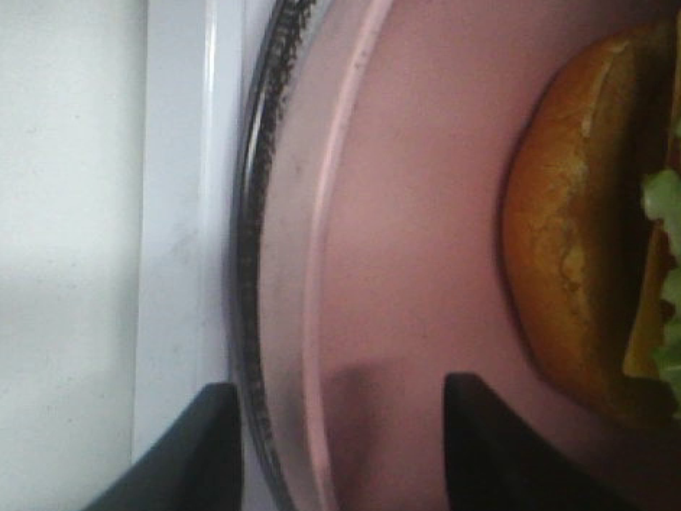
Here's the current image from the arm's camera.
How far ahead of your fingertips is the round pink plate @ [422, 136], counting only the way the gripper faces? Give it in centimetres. 5.4
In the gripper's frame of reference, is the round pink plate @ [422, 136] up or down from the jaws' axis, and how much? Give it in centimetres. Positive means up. 3.7
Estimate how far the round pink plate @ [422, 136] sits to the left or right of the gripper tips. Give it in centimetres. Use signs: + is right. 2.0
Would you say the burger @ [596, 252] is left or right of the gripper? right
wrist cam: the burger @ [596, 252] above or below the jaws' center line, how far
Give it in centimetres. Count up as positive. 1.3
